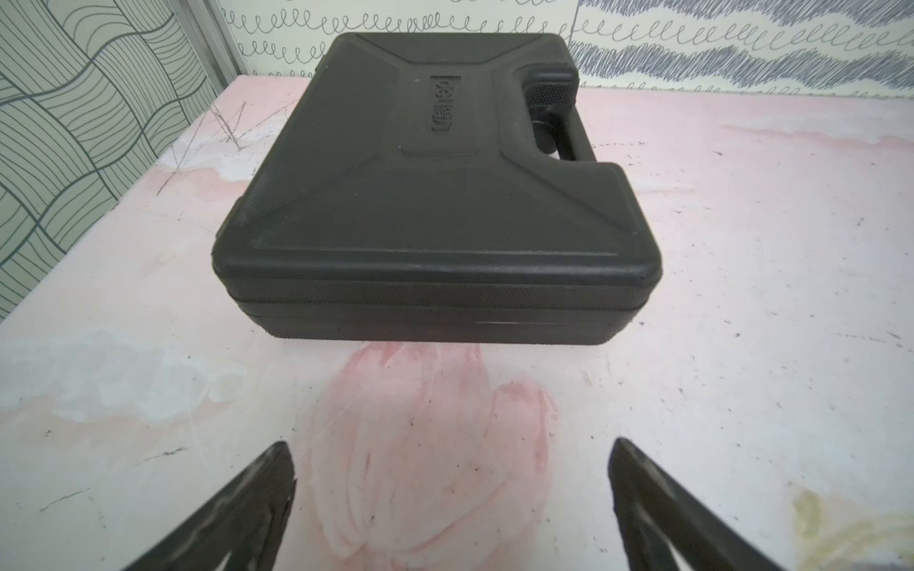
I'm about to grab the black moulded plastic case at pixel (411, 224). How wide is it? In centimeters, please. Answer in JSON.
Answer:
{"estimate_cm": 17.3}
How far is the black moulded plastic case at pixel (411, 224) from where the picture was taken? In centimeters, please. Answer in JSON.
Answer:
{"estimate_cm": 13.2}
